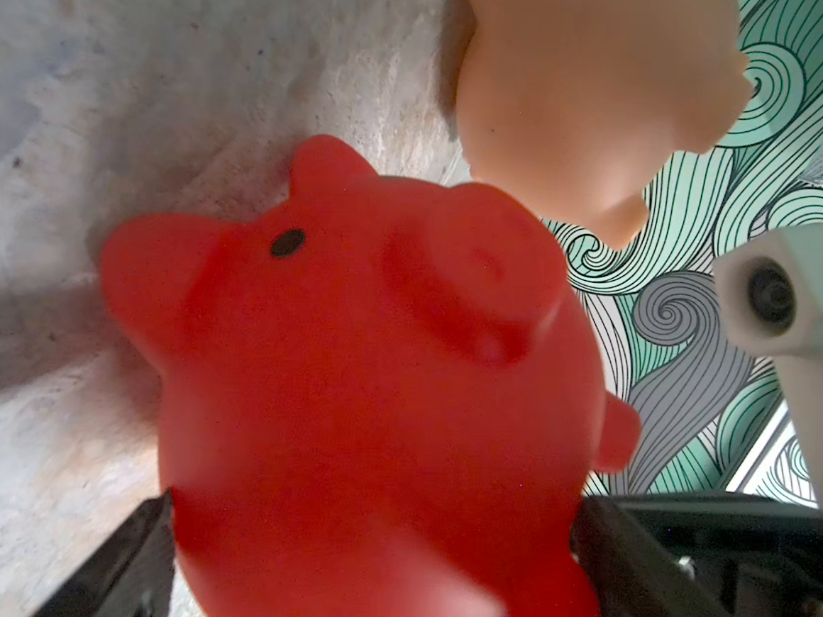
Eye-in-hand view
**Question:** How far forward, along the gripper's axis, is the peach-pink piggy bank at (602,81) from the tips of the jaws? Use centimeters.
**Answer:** approximately 11.5 centimeters

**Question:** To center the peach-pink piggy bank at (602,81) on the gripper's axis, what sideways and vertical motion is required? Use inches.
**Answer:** 3.3 inches to the right and 2.3 inches up

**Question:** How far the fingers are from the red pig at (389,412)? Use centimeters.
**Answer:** approximately 3.1 centimeters

